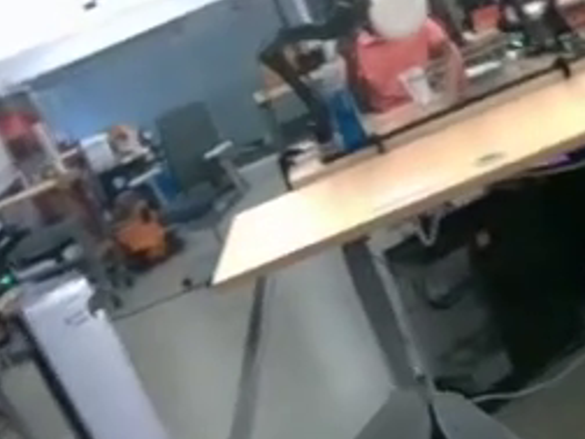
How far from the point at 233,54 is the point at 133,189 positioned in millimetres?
967

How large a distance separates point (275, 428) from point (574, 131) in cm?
158.9

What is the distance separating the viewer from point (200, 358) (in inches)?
144.23

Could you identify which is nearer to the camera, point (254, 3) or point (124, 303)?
point (254, 3)

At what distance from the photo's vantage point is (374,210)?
66.09 inches

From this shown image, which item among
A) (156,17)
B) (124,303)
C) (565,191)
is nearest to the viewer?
(565,191)

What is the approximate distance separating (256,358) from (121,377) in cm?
195.5

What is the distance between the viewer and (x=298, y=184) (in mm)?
2289

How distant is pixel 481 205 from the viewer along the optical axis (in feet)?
6.82

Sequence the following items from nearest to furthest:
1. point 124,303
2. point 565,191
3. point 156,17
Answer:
point 565,191, point 156,17, point 124,303

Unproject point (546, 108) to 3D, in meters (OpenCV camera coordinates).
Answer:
(0.652, -0.284, 1.907)

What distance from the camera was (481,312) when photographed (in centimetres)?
217.1

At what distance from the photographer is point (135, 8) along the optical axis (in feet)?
13.65

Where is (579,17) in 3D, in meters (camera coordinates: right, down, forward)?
(1.067, -0.748, 2.781)

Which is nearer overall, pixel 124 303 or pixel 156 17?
pixel 156 17

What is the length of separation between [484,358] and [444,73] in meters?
0.92

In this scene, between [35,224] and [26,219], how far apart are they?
0.06m

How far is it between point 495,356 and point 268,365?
130.5cm

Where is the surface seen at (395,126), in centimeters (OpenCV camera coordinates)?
(32.1, -28.1, 232.9)

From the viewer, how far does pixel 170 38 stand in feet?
13.98

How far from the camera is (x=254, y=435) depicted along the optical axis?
2.72 m

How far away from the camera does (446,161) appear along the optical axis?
1.82 meters

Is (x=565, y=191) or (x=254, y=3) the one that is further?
(x=254, y=3)
